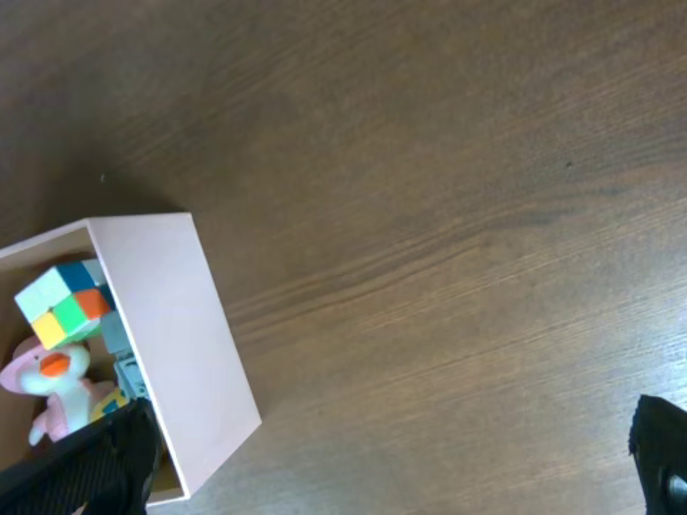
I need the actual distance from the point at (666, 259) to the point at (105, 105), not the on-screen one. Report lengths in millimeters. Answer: 448 mm
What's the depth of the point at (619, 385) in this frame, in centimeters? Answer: 31.3 cm
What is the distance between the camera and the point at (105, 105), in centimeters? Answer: 40.2 cm
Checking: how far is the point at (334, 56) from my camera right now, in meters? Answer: 0.342 m
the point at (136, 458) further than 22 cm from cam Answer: no
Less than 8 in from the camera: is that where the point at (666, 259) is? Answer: no
